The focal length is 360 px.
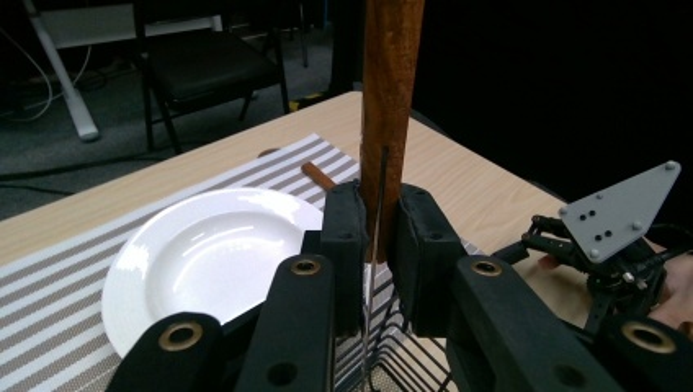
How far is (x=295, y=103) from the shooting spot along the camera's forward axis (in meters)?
1.763

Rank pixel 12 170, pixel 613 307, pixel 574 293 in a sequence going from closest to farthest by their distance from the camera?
pixel 613 307 < pixel 574 293 < pixel 12 170

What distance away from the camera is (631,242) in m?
0.251

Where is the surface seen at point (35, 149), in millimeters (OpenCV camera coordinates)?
(-1270, -191, 1434)

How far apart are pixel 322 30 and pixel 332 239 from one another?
9.106ft

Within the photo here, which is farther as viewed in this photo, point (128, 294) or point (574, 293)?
point (574, 293)

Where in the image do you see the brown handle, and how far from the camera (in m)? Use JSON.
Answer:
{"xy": [391, 98], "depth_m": 0.080}

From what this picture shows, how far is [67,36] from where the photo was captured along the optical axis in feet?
5.229

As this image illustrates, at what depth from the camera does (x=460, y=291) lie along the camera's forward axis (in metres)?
0.071

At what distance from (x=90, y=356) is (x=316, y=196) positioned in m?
0.263

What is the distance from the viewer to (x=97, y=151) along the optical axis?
145.2 cm

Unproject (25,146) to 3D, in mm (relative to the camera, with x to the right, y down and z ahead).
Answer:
(-1315, -206, 1441)

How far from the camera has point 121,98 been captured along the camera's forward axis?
1767 millimetres

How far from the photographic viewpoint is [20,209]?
1204 millimetres

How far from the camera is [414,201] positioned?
96mm

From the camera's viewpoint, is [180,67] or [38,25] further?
[38,25]

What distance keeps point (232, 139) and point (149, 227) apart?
0.210 m

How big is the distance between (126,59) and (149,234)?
2.166 m
